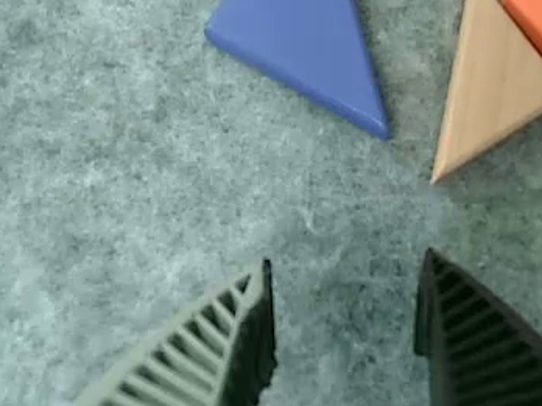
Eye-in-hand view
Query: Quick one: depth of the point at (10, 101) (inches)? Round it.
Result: 6 inches
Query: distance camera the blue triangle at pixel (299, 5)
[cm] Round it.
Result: 15 centimetres
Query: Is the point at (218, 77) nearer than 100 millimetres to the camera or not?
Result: nope
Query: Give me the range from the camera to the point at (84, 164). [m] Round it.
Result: 0.16 metres
